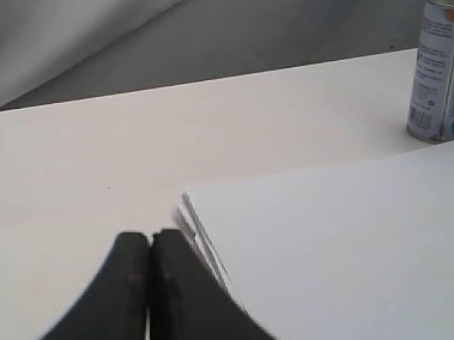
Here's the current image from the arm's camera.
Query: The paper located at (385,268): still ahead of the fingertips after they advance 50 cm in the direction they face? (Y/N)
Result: N
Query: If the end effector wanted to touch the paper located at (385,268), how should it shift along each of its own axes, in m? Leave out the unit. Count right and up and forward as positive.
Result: 0.162, -0.154, 0.249
